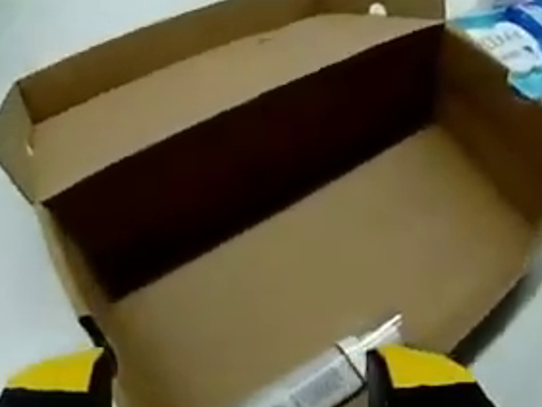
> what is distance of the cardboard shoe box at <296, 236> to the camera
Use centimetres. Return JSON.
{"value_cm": 26.4}
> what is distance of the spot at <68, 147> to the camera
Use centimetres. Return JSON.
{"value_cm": 21.4}
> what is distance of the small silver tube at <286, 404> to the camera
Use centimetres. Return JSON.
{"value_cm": 18.6}
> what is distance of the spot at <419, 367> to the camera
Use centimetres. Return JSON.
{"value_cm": 9.9}
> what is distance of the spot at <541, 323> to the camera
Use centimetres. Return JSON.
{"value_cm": 23.8}
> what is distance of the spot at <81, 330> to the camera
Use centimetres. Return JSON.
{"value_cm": 22.4}
